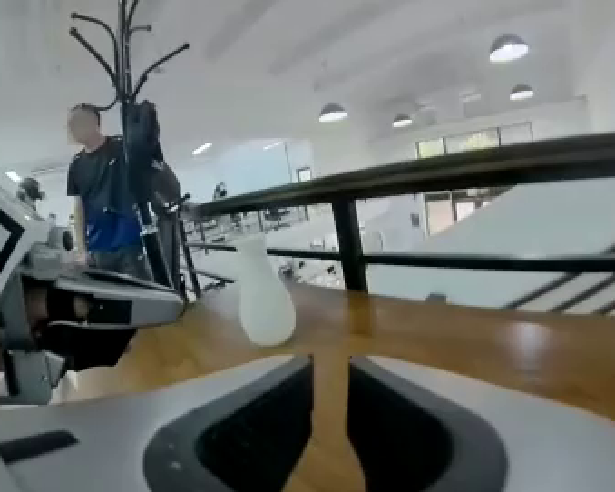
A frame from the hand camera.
**Question:** how far is the surface at (x=581, y=242) from the pot seen at (x=263, y=296) in real life
(in cm) Just the number.
**Answer:** 205.9

**Question:** what's the real distance the surface at (x=98, y=296) to the surface at (x=545, y=351)
(in cm) Just the number.
**Answer:** 51.5

**Question:** Looking at this photo, what's the depth of the surface at (x=340, y=463) in cm? Just the number.
**Answer:** 24.9

**Question:** Estimate depth: the surface at (x=581, y=242). (in cm) Just the number.
**Answer:** 131.4

